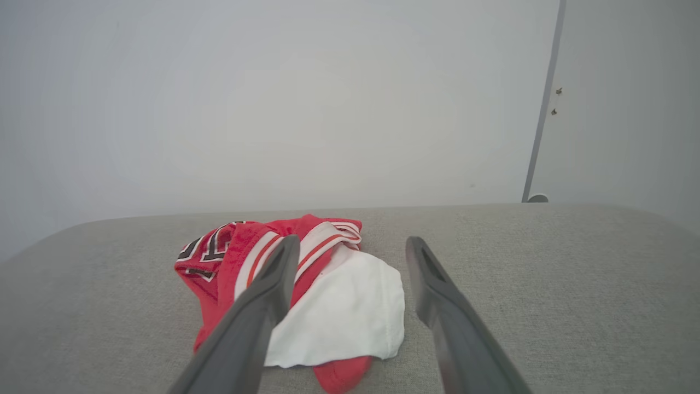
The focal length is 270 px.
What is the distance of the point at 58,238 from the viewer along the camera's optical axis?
0.489 meters

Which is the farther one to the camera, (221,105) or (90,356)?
(221,105)

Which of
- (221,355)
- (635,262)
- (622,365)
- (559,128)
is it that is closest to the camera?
(221,355)

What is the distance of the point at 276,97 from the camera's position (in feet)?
1.663

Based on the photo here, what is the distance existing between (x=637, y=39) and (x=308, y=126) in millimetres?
570

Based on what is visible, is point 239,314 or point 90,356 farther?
point 90,356

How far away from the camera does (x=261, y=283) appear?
8.3cm

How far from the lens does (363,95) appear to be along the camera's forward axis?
0.490 meters

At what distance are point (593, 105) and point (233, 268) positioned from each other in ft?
2.046

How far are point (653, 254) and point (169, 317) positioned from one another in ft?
1.621

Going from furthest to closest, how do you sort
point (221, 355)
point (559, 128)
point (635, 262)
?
point (559, 128)
point (635, 262)
point (221, 355)

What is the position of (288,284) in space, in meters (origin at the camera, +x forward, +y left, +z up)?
(0.091, 0.020, -0.030)

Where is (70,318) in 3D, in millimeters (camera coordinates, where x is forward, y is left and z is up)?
(278, 300, -132)

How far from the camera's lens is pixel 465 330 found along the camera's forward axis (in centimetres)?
6.5

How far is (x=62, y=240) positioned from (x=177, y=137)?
0.904 ft

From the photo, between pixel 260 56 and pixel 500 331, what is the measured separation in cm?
51.9

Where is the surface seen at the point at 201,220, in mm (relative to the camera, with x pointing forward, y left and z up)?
(454, 247, -42)

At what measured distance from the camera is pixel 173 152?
0.583 meters

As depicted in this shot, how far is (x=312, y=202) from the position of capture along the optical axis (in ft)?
1.984

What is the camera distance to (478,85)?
0.459 metres

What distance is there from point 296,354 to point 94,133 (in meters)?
0.706

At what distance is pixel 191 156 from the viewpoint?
58.2cm

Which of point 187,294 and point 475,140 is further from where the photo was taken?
point 475,140
